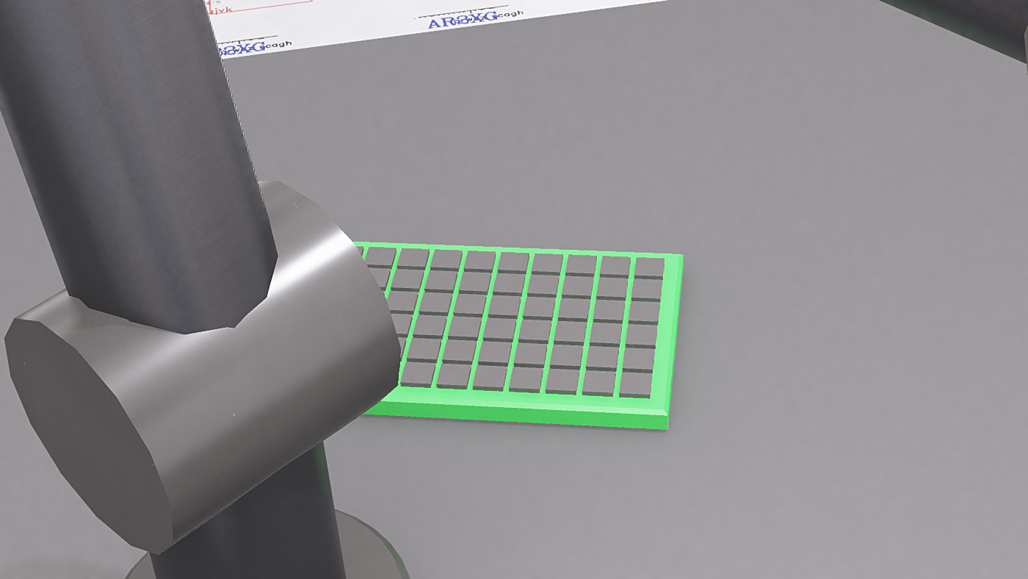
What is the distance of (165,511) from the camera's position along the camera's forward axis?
690mm

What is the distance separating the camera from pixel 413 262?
1.048 m

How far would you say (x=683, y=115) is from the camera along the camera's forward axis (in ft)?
3.851

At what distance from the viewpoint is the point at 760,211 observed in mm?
1094

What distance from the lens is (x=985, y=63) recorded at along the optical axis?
1.200m

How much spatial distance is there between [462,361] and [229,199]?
1.056 feet

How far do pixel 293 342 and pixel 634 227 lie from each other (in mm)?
416

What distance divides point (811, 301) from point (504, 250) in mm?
174

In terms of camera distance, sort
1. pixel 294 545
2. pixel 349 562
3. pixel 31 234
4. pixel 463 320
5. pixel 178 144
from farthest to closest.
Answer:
pixel 31 234 > pixel 463 320 > pixel 349 562 > pixel 294 545 > pixel 178 144

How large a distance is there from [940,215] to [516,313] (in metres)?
0.262

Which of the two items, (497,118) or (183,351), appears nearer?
(183,351)

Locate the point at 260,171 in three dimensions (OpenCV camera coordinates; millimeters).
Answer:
(-156, -73, 1153)

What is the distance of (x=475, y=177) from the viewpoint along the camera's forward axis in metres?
1.136

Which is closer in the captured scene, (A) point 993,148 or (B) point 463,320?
(B) point 463,320

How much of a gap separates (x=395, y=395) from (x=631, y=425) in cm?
12.3

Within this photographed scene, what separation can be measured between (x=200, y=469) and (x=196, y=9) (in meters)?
0.167

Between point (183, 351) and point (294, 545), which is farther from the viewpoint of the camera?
point (294, 545)

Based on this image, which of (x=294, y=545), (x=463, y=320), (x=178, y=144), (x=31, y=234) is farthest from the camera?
(x=31, y=234)

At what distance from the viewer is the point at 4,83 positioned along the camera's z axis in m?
0.644

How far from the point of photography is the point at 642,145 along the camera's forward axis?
1152 millimetres

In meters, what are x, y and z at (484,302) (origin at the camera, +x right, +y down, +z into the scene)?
(-0.016, 0.007, 1.019)

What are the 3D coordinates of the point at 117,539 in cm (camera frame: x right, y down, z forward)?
(-19.5, 12.3, 92.1)

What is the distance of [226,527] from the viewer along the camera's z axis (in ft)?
2.447
